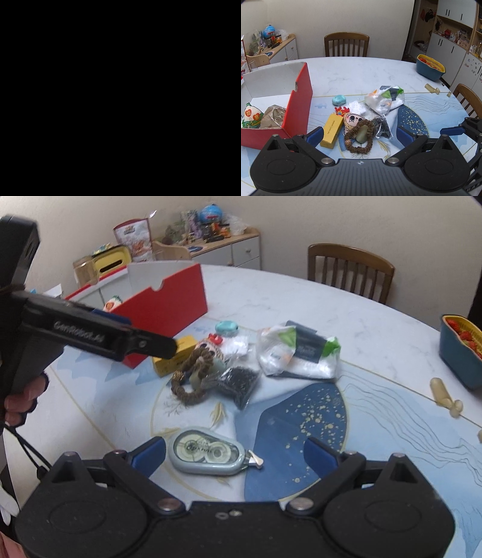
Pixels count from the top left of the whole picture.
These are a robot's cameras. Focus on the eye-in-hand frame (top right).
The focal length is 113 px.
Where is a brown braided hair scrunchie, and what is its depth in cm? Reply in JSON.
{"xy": [361, 135], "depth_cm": 22.9}
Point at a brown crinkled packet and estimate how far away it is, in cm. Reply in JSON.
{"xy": [272, 117], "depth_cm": 20.8}
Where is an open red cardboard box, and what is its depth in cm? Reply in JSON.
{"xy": [301, 96], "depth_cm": 23.0}
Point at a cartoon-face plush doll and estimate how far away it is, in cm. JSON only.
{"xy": [354, 120], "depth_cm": 24.1}
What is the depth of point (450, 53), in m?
1.491
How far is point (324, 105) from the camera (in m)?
0.312
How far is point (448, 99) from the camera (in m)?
0.397
